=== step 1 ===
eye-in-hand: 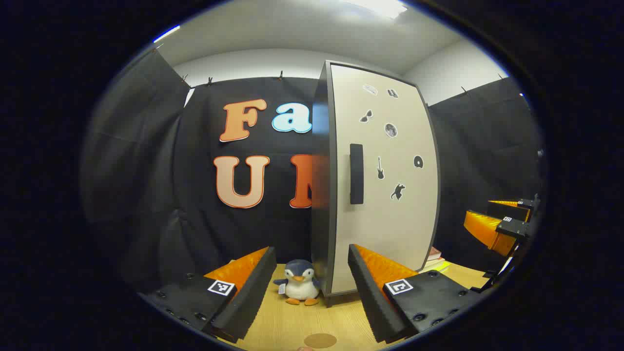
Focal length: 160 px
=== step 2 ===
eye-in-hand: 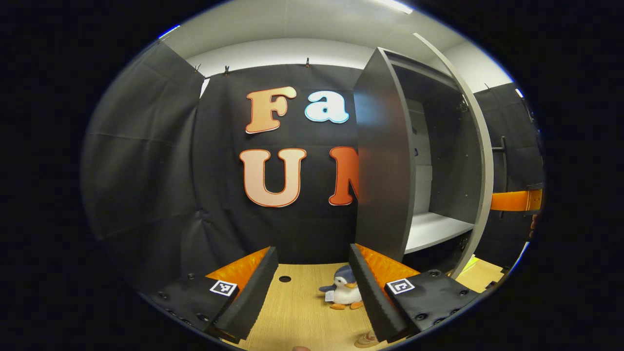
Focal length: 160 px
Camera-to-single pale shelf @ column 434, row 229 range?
35.7 centimeters

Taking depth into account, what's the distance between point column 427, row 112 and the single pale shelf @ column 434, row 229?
62.4 centimeters

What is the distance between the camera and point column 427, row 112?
55.2 centimeters

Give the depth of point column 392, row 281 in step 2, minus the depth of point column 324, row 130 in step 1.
-36.3 centimeters

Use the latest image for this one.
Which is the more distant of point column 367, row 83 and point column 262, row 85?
point column 262, row 85

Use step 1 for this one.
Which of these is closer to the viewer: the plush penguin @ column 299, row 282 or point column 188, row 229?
the plush penguin @ column 299, row 282

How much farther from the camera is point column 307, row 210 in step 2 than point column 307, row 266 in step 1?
30.1 centimeters

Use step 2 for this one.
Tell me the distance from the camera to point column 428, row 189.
57.1 centimeters

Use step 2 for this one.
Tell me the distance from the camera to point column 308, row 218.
73.1 centimeters

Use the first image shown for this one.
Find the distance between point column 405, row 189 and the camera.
36.5 centimeters

